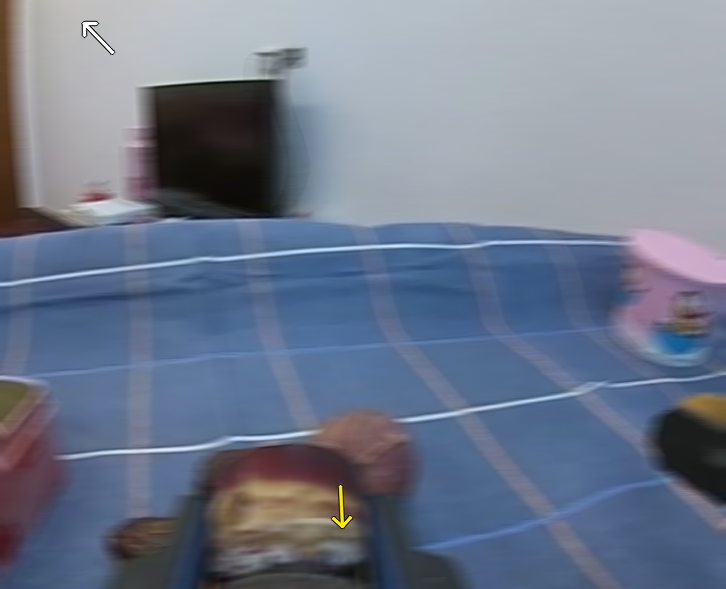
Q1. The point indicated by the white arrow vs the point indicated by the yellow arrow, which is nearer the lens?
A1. The point indicated by the yellow arrow

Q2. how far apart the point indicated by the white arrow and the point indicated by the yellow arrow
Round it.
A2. 133 in

